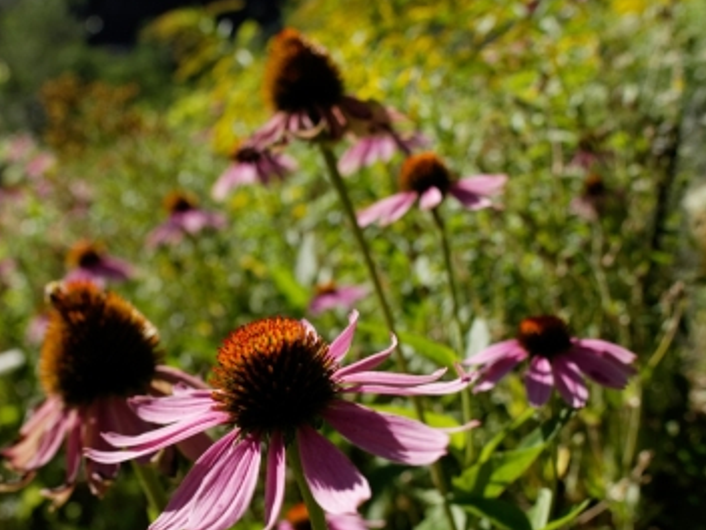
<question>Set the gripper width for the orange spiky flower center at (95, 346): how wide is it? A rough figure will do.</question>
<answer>4 cm</answer>
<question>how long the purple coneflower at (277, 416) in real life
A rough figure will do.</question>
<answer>9 cm</answer>
